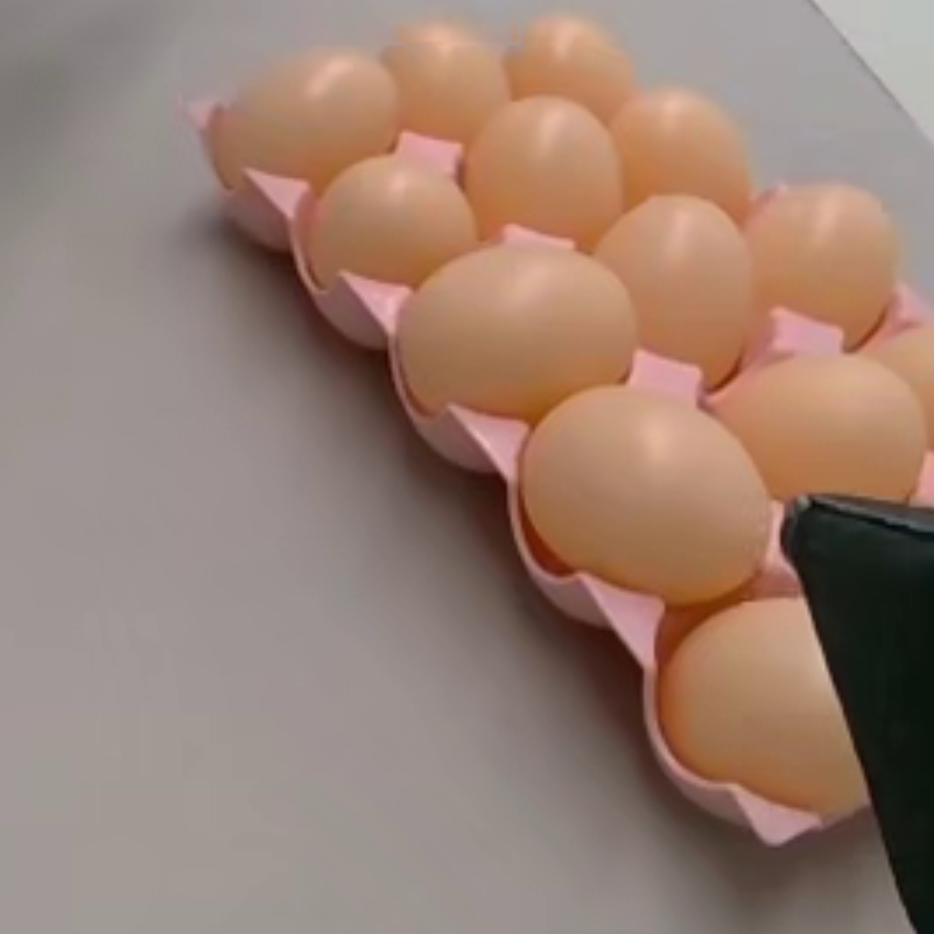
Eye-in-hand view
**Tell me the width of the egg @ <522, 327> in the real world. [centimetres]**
4.8

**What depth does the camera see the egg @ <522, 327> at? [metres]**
0.274

